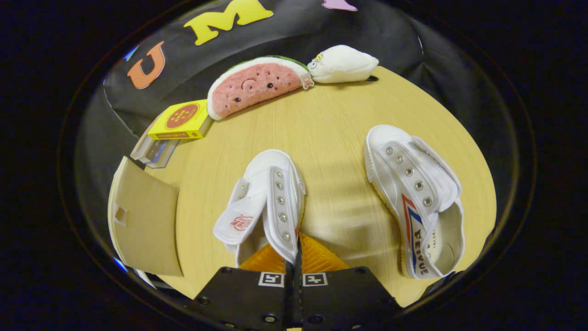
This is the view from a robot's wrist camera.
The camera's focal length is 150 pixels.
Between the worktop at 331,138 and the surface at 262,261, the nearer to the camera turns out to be the surface at 262,261.
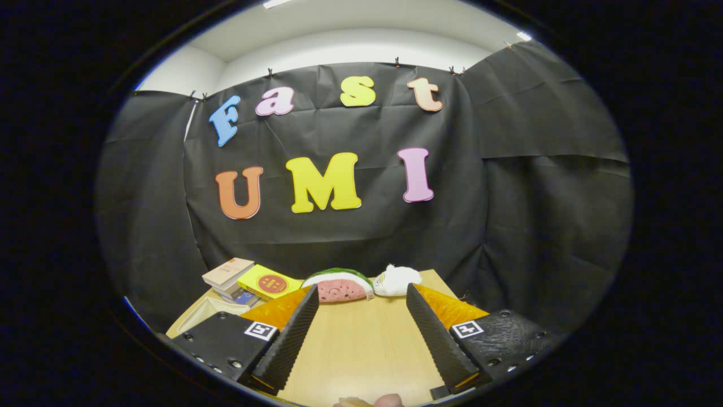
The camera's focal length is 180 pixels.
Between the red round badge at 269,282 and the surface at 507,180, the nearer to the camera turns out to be the red round badge at 269,282.
